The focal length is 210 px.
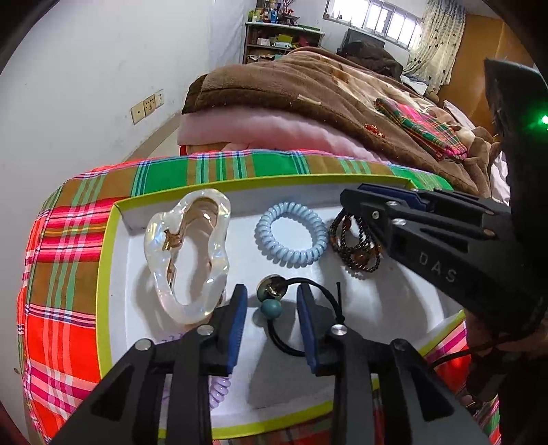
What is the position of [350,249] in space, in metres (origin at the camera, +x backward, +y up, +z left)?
(-0.156, -0.010, -0.062)

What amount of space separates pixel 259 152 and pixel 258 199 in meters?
0.074

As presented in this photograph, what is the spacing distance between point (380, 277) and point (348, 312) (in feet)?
0.141

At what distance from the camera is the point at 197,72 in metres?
1.011

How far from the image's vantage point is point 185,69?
886mm

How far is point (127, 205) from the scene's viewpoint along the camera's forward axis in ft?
0.420

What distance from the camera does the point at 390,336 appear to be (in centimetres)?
12.6

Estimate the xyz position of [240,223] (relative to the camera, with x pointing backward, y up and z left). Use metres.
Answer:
(-0.162, 0.010, 0.023)

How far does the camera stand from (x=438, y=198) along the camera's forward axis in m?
0.115

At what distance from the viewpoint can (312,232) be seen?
164 mm

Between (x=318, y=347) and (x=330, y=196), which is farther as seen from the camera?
(x=330, y=196)

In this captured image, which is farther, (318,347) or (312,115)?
(312,115)

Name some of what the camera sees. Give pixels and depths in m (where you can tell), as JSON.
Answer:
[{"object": "clear hair clip", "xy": [188, 253]}, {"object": "blue coil tie", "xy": [291, 236]}, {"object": "white tray", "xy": [113, 274], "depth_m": 0.109}, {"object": "beaded bracelet", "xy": [353, 246]}, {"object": "black hair tie", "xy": [271, 309]}, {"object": "lilac coil", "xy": [219, 390], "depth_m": 0.095}]

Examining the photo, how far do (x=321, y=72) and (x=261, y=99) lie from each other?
1.113 feet

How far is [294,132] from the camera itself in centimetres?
29.9

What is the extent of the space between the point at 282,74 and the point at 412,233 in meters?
0.405

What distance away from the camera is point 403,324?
5.21 inches

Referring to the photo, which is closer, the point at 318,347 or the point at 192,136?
the point at 318,347
